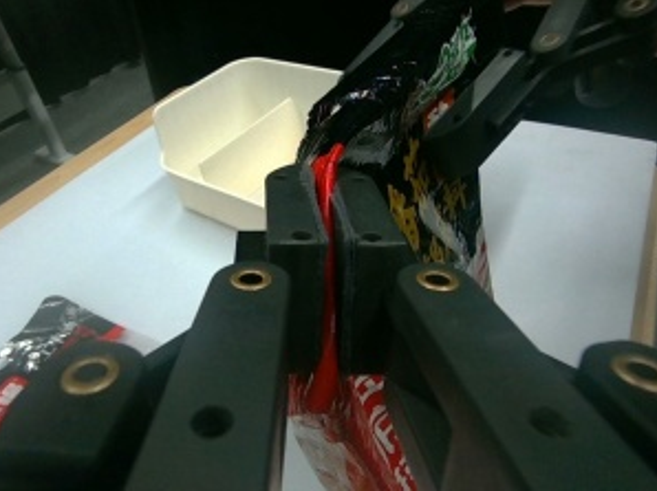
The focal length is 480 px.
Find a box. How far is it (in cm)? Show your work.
Position in the image: (250, 139)
Endpoints: (189, 208), (264, 58)
Span in pixels = √((264 − 189)² + (208 − 58)²) = 168 px
True span ≈ 16.2 cm
Distance = focal length × true span / span in pixels = 480 × 16.2 / 168 = 46.3 cm
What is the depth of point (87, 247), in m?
0.425
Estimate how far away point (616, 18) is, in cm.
13.7
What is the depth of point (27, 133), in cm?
217.6
